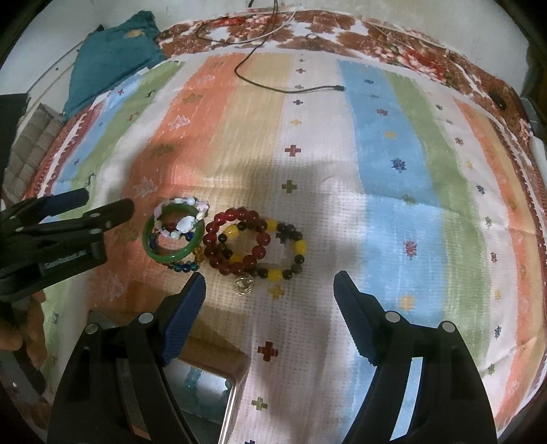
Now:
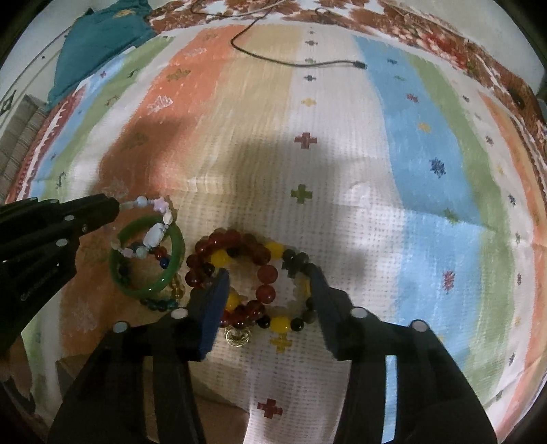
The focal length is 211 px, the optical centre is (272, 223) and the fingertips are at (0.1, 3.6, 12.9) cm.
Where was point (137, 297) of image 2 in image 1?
[164, 263]
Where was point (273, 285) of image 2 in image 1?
[266, 246]
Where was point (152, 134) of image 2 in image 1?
[175, 146]
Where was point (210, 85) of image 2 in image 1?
[220, 108]
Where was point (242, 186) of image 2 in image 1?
[247, 183]
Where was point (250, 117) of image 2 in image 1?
[251, 134]
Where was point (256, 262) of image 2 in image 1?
[257, 230]
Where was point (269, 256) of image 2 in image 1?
[267, 226]
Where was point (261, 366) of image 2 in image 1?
[261, 311]
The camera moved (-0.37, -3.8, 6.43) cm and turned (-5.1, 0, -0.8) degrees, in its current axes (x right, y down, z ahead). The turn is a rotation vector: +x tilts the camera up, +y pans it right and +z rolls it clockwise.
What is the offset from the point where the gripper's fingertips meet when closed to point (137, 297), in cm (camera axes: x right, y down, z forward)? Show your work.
In image 1: (164, 263)
Lens distortion: too large to triangulate
Depth ~ 13.8 cm
Right of the camera ~ -11.0 cm
Down from the camera ~ 6.0 cm
From the fingertips = (right, down, depth) - fingertips = (-11.0, 6.0, 13.8) - (0.1, 3.6, 12.9) = (-11.1, 2.4, 0.9) cm
If I closed now, would that point be between the fingertips? no
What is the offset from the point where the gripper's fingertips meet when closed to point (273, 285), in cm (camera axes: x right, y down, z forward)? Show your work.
In image 1: (266, 246)
Lens distortion: small
Without the rotation = (266, 246) rotated by (5.1, 0, 0.8) degrees = (266, 227)
Shift in y = 227 - 285 = -58 px
Pixels from centre = 227 - 223 = 4 px
Depth = (focal length * move down - pixels from centre * move ahead) / shift = (211 * (-3.8) - 4 * 6.43) / (-58) = (-801.8 - 25.72) / (-58) = -827.52 / (-58) = 14.3 cm
Right of the camera = (x - centre x) * depth / focal length = (273 - 272) * 14.3 / 211 = 0.1 cm
Down from the camera = (y - centre y) * depth / focal length = (285 - 223) * 14.3 / 211 = 4.2 cm
From the fingertips = (right, down, depth) - fingertips = (0.1, 4.2, 14.3) - (0.1, 3.6, 12.9) = (0.0, 0.6, 1.4) cm
If I closed now, would that point be between the fingertips? maybe
